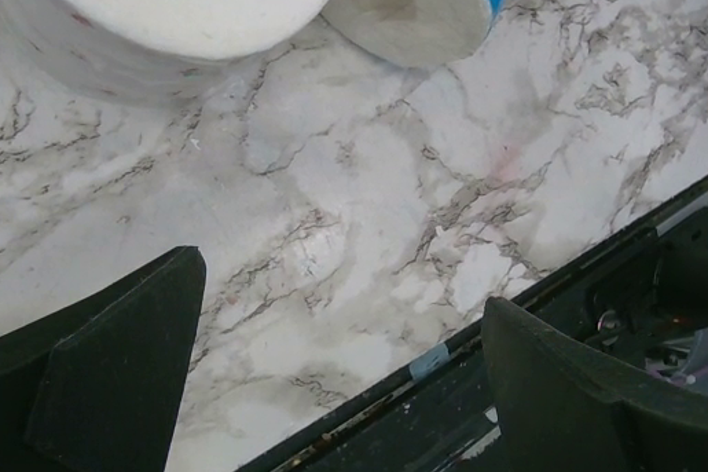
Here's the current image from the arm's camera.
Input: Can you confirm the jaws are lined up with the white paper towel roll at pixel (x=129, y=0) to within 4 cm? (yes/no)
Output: No
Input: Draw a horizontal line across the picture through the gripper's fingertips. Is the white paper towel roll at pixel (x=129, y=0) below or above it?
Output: Above
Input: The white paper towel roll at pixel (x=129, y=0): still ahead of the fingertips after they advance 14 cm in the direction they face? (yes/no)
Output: No
